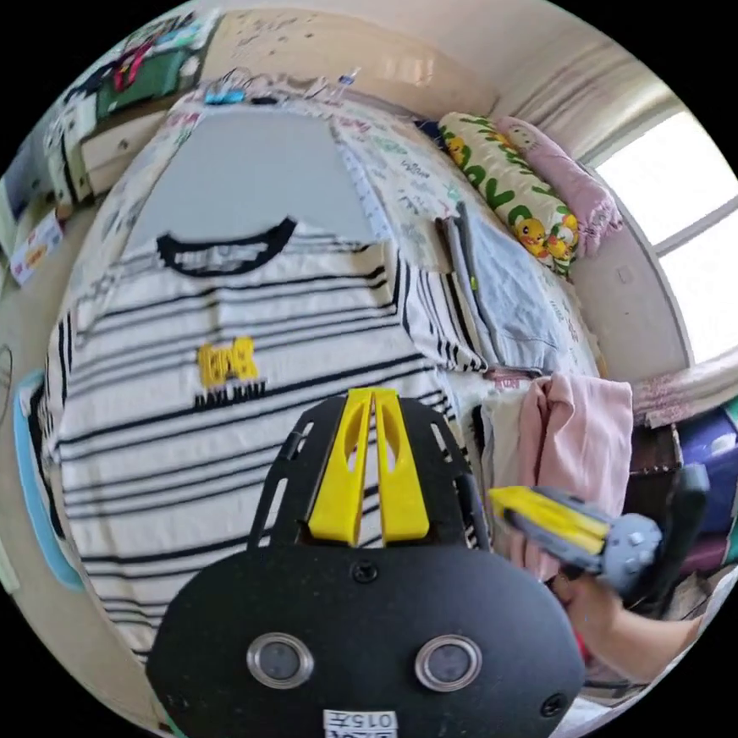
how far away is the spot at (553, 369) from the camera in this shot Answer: Approx. 465 millimetres
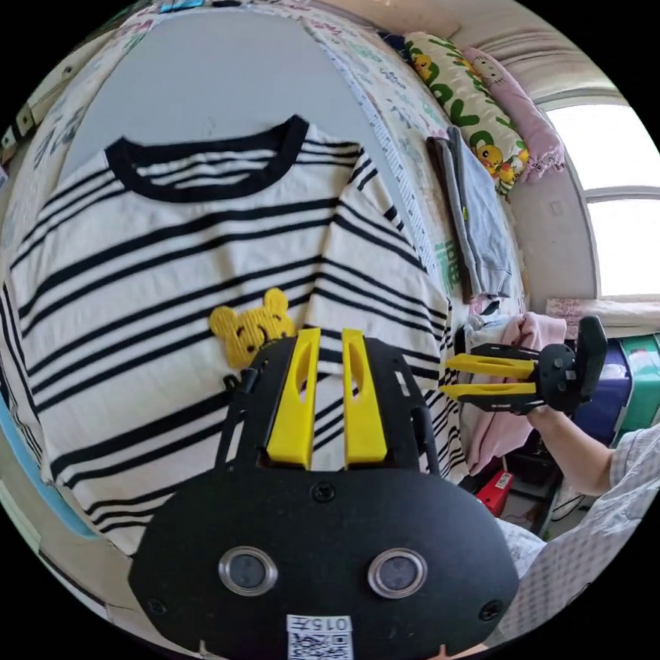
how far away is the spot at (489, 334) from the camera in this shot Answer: Approx. 290 millimetres
